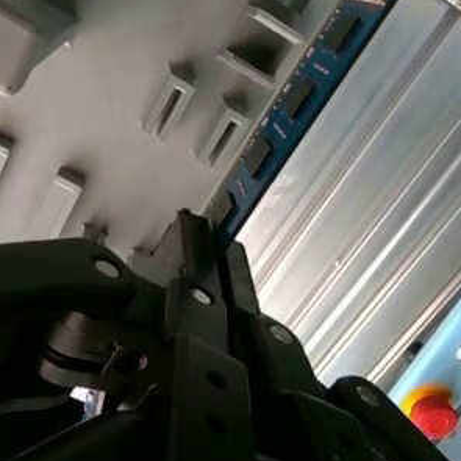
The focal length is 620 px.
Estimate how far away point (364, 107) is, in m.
0.369
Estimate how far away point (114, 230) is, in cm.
39.9
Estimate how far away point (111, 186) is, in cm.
38.5
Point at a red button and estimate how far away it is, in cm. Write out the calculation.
Position in the image: (433, 413)
Edges: (423, 397), (446, 436)
Apparent size = sqrt((446 - 423)^2 + (436 - 397)^2) = 45 px
True size ≈ 3.0 cm
Distance = focal length * true size / apparent size = 620 * 3.0 / 45 = 41.3 cm
